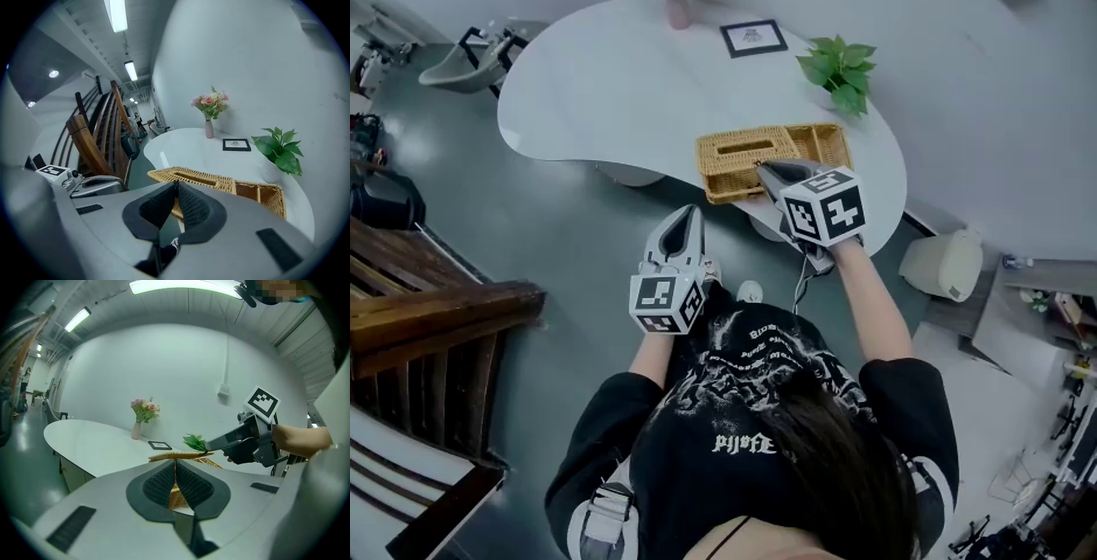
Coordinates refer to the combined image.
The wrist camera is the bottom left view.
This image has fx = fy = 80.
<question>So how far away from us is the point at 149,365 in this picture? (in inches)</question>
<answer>Approx. 29.7 inches</answer>
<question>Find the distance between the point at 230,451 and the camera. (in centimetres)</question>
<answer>Approx. 17.3 centimetres</answer>
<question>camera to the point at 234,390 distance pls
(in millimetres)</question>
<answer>Approx. 672 millimetres</answer>
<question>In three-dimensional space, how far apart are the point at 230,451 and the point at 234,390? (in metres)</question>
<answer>Approx. 0.748 metres</answer>
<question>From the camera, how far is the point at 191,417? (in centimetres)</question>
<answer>Approx. 70.0 centimetres</answer>
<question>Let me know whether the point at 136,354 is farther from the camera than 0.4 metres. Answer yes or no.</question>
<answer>Yes</answer>
